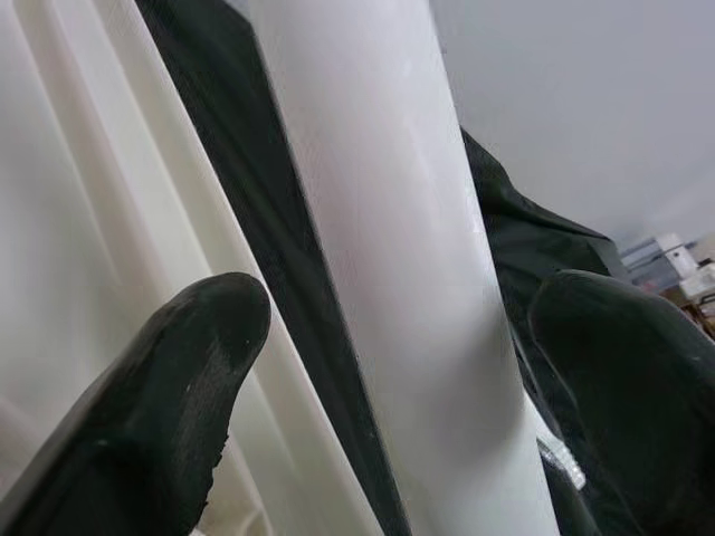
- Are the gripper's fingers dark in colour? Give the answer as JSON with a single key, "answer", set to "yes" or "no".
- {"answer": "yes"}
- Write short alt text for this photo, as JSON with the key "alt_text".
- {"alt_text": "Two dark gripper fingers on either side of a smooth white cylinder, with black sheet-like material behind it and pale folds on the left."}
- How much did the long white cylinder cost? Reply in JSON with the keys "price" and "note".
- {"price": null, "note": "The photo doesn't show what it cost, so I can't tell."}
- Estimate the distance from the camera to the point at [391, 280].
- It's about 8.4 centimeters away.
